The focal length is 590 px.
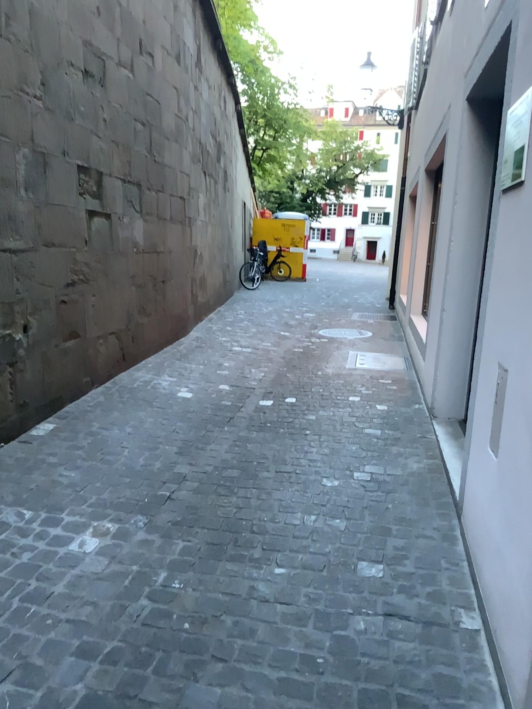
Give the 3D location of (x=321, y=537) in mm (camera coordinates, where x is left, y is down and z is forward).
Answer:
(-240, 810, 2500)

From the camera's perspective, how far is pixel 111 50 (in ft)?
15.5

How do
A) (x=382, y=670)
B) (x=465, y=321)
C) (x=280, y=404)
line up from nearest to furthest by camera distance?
(x=382, y=670) → (x=465, y=321) → (x=280, y=404)

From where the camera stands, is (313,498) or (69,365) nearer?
(313,498)

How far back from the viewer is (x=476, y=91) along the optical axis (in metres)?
2.77

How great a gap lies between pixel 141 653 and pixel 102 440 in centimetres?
184

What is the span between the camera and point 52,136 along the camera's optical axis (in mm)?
3752

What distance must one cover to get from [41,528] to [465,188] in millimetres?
2805

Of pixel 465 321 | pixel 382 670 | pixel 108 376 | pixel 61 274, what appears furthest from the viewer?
pixel 108 376

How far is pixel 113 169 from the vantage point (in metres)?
4.74

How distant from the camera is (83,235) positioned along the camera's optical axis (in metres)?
4.23

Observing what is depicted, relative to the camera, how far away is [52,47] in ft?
12.2

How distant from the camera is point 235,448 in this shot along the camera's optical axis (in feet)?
11.4

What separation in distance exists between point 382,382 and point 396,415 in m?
0.88

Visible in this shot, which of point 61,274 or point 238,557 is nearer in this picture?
point 238,557

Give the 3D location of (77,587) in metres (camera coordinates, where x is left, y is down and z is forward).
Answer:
(0.68, 0.88, 2.14)

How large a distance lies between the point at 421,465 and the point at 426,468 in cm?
4

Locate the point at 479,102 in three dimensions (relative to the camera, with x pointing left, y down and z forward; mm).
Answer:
(-1005, -1145, 2756)

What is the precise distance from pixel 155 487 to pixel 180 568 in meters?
0.72

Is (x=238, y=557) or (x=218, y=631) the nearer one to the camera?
(x=218, y=631)

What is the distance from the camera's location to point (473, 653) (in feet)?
5.98

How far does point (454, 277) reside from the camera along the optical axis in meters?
3.71

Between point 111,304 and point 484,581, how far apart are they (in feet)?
11.9
